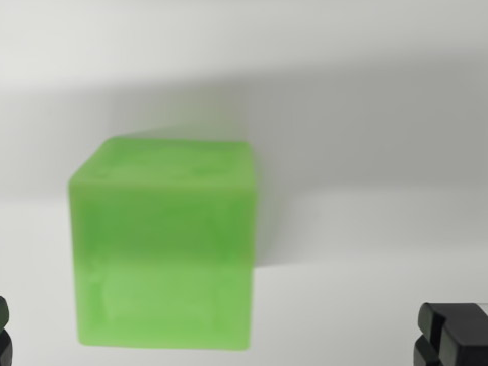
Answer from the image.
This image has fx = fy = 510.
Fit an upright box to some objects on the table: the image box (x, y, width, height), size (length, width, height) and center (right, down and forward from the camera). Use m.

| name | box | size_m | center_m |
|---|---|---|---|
| green cube | [69, 138, 188, 212] | [0.056, 0.052, 0.050] | [-0.024, 0.017, 0.175] |

